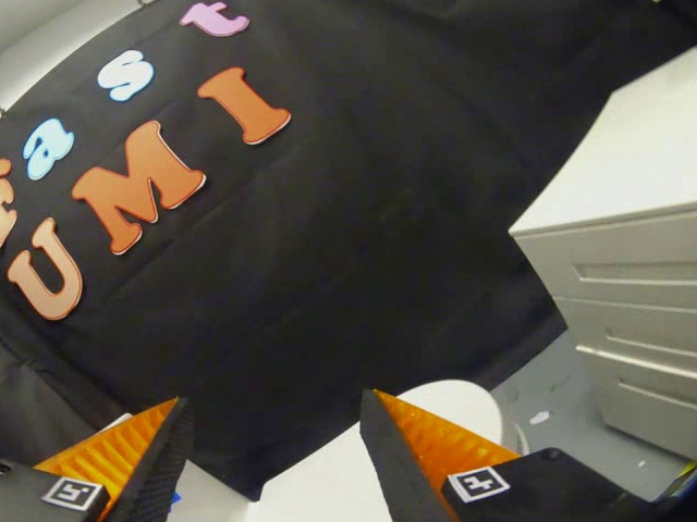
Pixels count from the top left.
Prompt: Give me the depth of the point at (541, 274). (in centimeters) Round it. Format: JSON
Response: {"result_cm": 54}

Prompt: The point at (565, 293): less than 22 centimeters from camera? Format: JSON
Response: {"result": false}

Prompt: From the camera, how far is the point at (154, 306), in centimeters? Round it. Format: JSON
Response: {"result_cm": 104}

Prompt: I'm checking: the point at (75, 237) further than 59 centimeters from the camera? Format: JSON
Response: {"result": true}

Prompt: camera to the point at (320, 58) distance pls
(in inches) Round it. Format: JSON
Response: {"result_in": 43}

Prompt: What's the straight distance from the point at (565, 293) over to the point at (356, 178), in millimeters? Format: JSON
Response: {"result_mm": 805}

